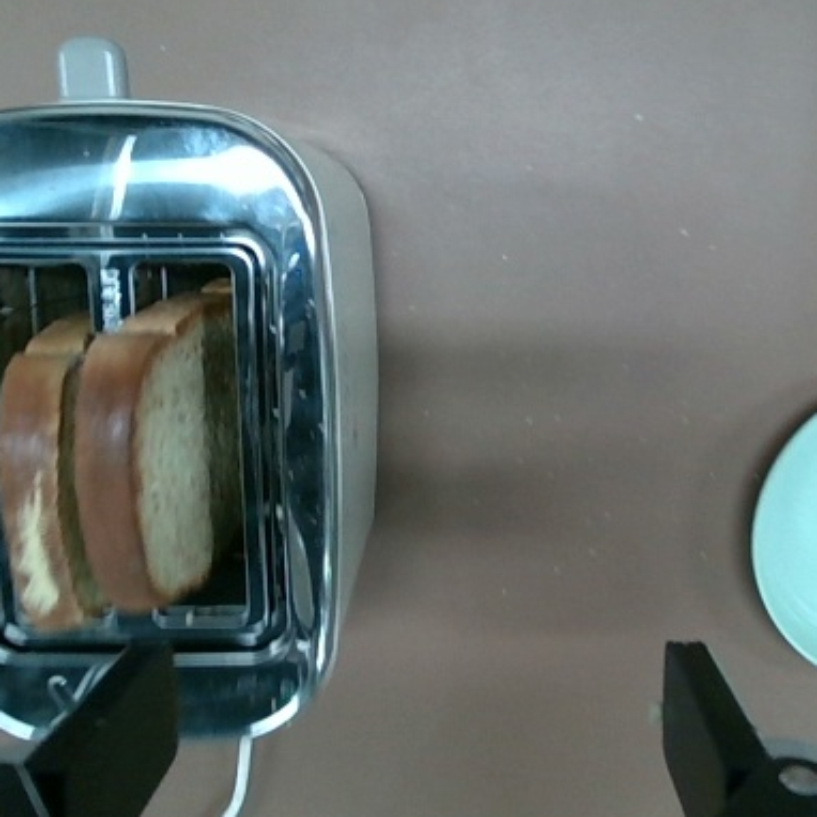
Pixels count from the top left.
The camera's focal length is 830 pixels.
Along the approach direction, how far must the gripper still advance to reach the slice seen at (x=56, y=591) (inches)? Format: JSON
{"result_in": 4.5}

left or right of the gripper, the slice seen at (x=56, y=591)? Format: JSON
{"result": "left"}

